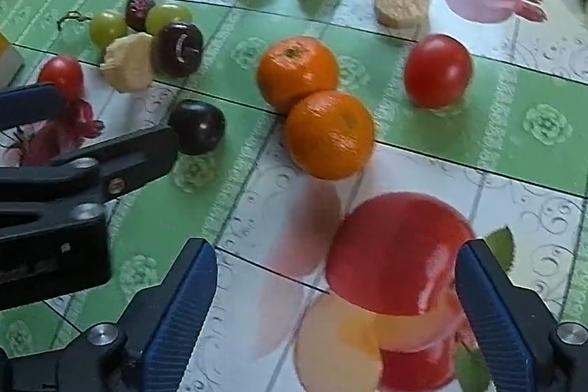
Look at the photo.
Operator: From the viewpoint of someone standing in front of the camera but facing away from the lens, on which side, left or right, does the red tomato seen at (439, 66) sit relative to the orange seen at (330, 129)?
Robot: Right.
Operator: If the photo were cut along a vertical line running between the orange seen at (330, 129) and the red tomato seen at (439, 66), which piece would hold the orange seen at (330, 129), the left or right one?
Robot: Left.
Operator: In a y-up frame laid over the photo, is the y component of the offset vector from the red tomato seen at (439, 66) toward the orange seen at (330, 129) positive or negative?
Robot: Negative.
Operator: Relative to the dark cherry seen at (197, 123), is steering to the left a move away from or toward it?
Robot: Toward.
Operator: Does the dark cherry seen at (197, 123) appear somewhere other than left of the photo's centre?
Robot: No.
